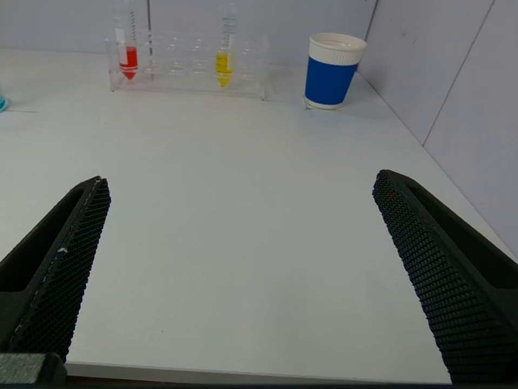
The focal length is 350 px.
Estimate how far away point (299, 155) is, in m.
0.407
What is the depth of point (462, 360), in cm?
7.7
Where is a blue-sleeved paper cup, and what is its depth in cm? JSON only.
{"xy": [335, 52], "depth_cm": 45.9}
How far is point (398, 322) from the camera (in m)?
0.239
